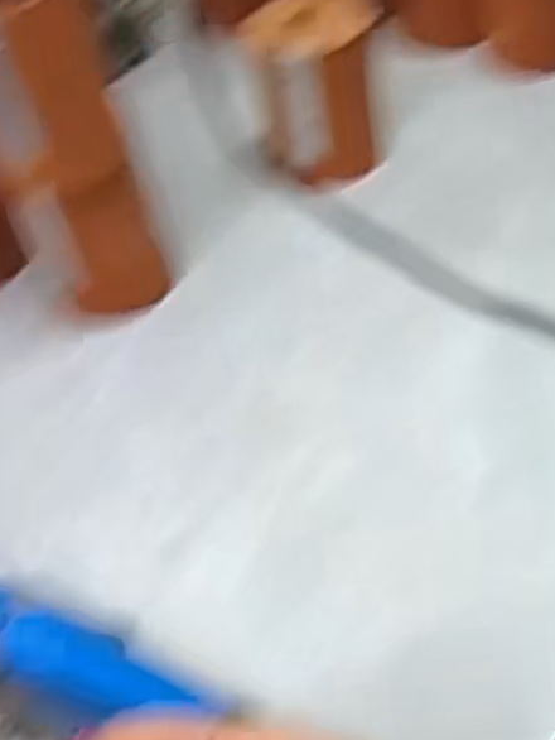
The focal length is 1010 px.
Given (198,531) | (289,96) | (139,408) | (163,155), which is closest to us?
(198,531)

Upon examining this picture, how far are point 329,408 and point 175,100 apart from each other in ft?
1.179

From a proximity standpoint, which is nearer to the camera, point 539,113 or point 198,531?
point 198,531

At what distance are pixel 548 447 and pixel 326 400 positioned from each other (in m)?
0.125

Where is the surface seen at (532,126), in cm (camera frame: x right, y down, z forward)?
(17.9, -16.9, 69.9)

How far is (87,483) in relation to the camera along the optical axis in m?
0.544

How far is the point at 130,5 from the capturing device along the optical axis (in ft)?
2.996

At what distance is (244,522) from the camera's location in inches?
20.40

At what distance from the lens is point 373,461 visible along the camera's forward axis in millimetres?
530

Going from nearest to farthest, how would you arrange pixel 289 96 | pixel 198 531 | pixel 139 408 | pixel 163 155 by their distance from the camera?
pixel 198 531 → pixel 139 408 → pixel 289 96 → pixel 163 155

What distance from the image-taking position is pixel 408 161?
2.257 ft

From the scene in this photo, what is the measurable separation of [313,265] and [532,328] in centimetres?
14.6

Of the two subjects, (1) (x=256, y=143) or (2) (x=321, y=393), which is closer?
(2) (x=321, y=393)

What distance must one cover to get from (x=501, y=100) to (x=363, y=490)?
1.140 ft

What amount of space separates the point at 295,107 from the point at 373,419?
23.3cm

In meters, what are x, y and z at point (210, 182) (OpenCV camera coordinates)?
(-0.044, -0.128, 0.720)

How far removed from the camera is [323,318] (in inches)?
23.72

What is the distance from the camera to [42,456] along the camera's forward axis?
561 mm

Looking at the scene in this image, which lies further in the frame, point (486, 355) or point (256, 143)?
point (256, 143)

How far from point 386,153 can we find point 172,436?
0.261 m

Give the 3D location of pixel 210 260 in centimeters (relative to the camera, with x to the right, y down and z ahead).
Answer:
(-4.0, -6.8, 65.6)

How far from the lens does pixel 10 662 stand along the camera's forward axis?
0.419 meters

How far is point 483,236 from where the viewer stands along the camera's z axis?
2.065ft
